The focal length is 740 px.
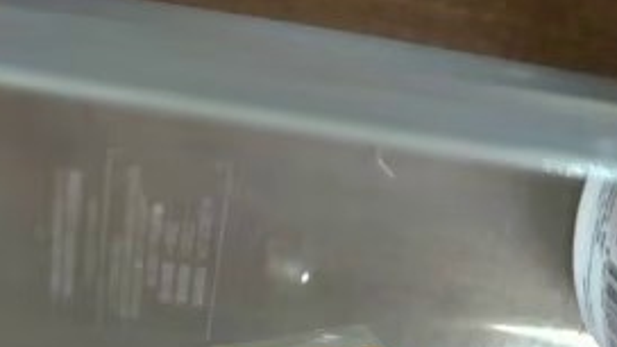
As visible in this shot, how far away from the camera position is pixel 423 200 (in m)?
0.182

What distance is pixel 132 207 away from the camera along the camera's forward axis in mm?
183

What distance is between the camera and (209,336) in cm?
19.5

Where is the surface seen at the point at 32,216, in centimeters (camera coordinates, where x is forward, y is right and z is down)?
(18.4, -7.0, 1.1)

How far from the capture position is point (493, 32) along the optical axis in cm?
17.0

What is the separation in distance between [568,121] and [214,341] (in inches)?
4.15

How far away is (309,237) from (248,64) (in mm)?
46

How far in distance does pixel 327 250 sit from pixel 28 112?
8.1cm

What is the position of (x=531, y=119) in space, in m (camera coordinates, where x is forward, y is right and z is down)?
(0.176, 0.052, -0.013)

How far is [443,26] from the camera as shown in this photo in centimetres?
16.9

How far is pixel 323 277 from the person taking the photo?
0.189m

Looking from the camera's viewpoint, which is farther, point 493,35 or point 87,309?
point 87,309

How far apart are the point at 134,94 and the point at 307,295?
6.7cm

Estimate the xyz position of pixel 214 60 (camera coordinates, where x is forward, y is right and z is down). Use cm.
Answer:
(17.1, -2.2, -2.6)

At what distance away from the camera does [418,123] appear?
6.93 inches

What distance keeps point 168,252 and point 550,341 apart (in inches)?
4.04

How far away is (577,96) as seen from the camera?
17.4cm

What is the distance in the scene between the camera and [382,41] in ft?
0.559

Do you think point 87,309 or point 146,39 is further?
point 87,309
